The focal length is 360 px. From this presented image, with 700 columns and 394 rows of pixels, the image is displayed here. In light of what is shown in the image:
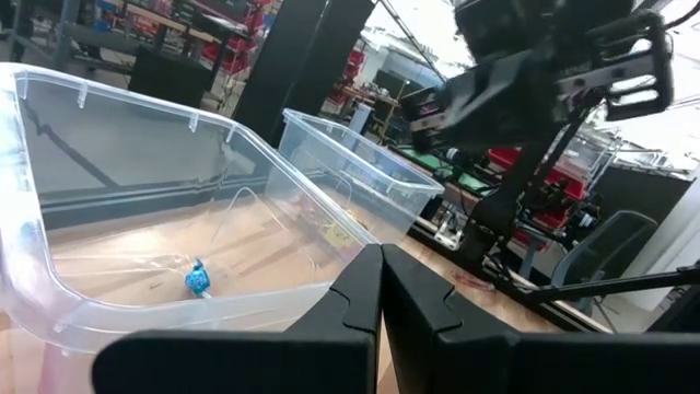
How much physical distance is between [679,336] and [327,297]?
52 millimetres

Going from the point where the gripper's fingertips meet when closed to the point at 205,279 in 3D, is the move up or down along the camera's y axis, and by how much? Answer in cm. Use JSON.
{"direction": "down", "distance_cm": 6.0}

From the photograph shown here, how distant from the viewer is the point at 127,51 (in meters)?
2.979

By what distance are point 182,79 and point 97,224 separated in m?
3.350

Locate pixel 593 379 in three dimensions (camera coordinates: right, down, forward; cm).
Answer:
(2.5, 1.9, 3.7)

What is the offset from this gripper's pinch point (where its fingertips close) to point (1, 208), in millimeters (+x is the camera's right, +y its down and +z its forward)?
(-173, -15, 53)

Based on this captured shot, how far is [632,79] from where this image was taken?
212 mm

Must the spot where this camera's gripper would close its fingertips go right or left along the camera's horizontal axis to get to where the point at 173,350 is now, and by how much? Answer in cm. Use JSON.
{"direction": "left", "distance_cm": 2.8}

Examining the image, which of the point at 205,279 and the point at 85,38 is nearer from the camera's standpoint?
the point at 205,279

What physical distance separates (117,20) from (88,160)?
3.417m

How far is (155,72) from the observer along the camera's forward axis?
3.058m

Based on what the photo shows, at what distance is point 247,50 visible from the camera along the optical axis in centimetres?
375.4

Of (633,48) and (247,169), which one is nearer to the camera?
(633,48)

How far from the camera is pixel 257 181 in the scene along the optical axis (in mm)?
448

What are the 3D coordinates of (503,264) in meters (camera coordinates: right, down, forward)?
(0.340, 0.145, 0.794)

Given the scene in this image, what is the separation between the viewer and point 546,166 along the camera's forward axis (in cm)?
67.2

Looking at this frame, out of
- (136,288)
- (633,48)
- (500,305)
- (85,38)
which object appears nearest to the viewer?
(633,48)

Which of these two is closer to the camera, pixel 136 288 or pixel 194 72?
pixel 136 288

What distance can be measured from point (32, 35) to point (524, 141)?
3902mm

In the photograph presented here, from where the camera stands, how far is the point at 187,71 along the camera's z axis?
3.239m

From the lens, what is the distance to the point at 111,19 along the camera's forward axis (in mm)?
2894

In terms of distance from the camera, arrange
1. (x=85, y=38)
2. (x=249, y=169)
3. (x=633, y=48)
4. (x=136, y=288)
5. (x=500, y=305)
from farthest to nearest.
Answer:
(x=85, y=38)
(x=500, y=305)
(x=249, y=169)
(x=136, y=288)
(x=633, y=48)

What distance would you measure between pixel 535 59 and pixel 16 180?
30.4 centimetres

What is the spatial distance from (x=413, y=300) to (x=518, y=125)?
0.203 meters

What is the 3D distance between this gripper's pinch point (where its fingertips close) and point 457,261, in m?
0.695

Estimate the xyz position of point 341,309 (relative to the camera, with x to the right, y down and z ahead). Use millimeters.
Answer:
(-2, 20, 65)

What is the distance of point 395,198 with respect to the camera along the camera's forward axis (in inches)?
19.24
